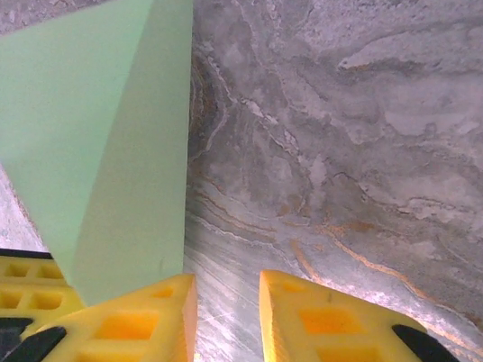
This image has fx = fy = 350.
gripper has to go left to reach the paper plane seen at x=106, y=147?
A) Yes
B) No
A)
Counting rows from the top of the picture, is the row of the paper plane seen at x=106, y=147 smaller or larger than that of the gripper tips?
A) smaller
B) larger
A)
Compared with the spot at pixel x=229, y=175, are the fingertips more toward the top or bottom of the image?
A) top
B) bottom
B)
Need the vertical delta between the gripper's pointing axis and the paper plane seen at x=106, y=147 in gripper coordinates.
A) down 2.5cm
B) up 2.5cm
B)
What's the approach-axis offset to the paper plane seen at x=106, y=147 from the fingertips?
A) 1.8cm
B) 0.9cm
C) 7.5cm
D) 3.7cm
D)
